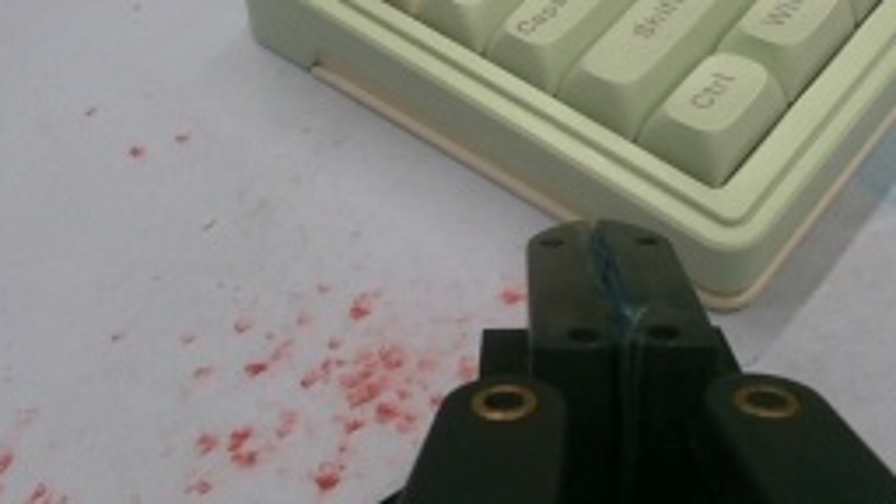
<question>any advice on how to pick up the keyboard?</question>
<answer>grip it by the sides of its case and avoid pressing or pulling on the keycaps.</answer>
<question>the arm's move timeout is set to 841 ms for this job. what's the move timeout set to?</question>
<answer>841 ms</answer>
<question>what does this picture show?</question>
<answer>a dark gripper over a whitish surface dotted with red marks, next to the corner of a pale green keyboard.</answer>
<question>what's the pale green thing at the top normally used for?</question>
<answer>typing on a computer</answer>
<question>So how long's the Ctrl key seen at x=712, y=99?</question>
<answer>2.2 cm.</answer>
